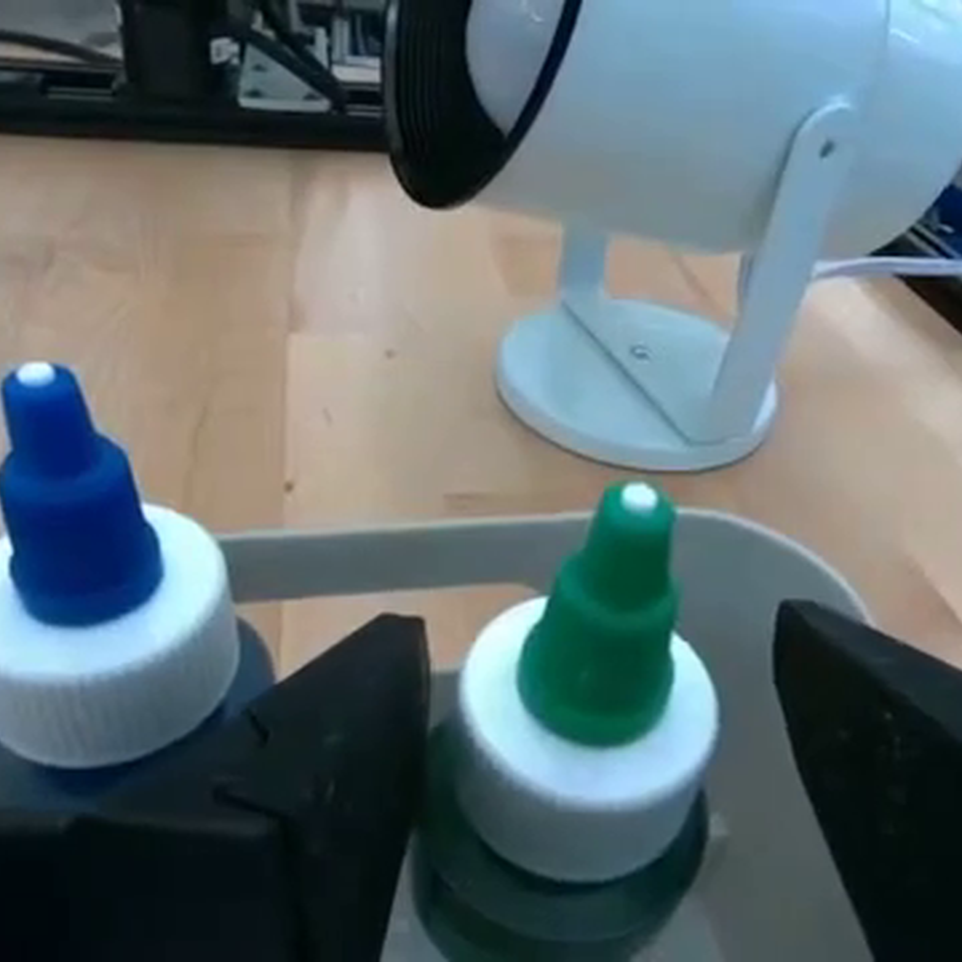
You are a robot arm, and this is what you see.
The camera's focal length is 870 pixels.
the grey tray at (359, 559) offset left or right (cm; use signs: + is right): -4
